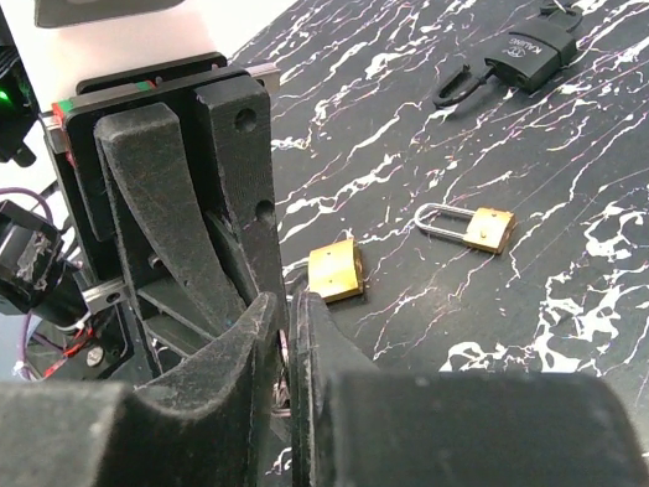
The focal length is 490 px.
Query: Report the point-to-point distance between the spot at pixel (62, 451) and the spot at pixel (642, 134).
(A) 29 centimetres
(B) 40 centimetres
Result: B
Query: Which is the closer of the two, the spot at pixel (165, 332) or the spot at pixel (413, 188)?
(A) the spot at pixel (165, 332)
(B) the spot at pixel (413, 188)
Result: A
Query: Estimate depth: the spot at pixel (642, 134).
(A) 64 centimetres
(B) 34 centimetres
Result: B
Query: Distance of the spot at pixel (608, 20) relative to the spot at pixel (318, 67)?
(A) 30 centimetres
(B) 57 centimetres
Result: A
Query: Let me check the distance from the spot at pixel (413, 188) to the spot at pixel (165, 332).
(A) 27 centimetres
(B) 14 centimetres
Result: A
